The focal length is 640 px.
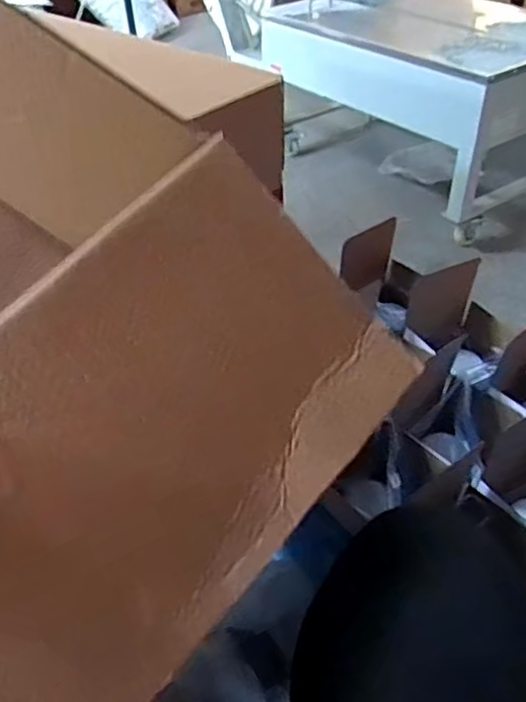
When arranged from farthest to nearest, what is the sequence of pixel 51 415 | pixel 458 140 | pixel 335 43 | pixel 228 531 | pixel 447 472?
pixel 335 43
pixel 458 140
pixel 447 472
pixel 228 531
pixel 51 415

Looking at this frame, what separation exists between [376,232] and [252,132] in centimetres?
26.4

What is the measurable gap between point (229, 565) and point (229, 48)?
6.412 ft

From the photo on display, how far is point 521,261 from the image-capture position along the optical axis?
141.8cm

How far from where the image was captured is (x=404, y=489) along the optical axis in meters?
0.822

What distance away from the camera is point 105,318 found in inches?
15.47

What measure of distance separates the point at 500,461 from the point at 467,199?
0.779 m

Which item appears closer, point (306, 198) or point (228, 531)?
point (228, 531)

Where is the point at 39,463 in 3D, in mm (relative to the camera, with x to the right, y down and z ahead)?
(-130, 65, 374)

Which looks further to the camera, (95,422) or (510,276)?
(510,276)

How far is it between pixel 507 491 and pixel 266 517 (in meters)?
0.538

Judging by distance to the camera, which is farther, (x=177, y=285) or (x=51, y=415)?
(x=177, y=285)

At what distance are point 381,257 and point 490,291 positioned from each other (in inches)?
22.79

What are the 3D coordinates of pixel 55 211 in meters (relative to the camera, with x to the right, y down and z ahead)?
(-0.248, -0.166, 0.757)

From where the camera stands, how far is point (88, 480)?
15.22 inches

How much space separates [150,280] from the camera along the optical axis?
1.340 feet

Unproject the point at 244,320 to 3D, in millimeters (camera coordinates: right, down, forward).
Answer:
(-13, -21, 439)

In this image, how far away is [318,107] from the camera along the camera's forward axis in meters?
1.805

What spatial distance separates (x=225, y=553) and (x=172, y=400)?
10.2 cm

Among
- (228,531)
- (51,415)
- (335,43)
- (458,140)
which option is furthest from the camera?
(335,43)

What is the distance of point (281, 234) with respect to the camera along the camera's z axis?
0.448 m

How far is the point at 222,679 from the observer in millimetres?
836

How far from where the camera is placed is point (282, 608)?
3.140 feet
